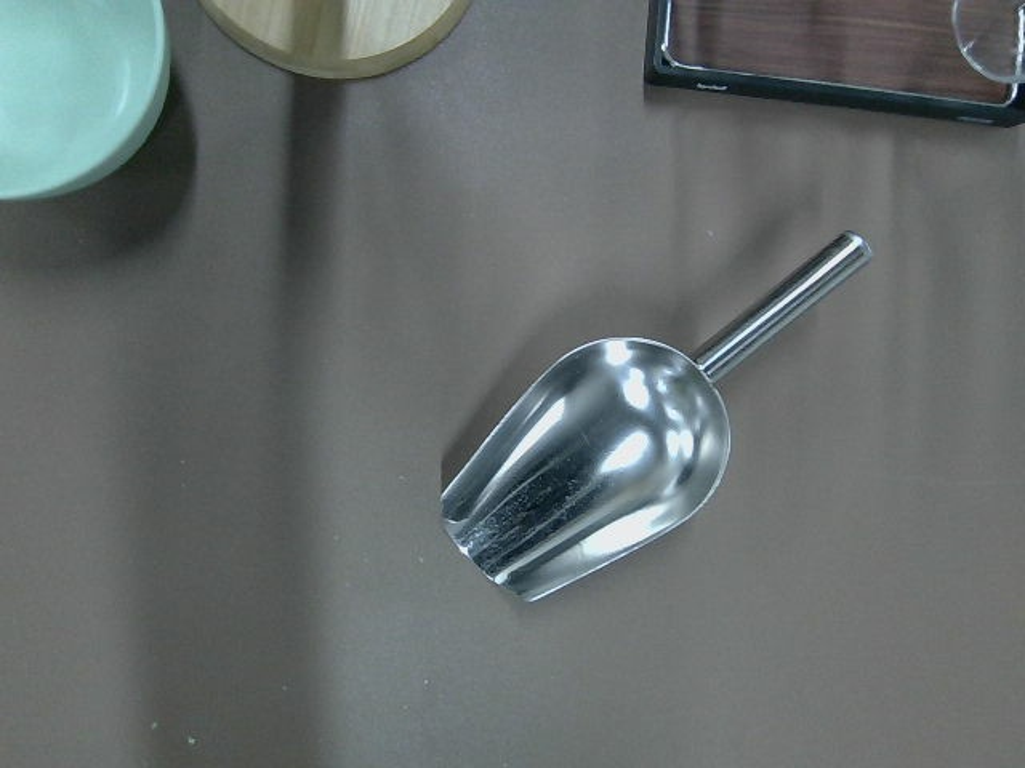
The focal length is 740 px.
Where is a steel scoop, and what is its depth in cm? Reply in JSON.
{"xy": [610, 452], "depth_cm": 36.0}
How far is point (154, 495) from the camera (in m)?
0.36
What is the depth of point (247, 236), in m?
0.35
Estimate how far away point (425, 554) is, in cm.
37.2
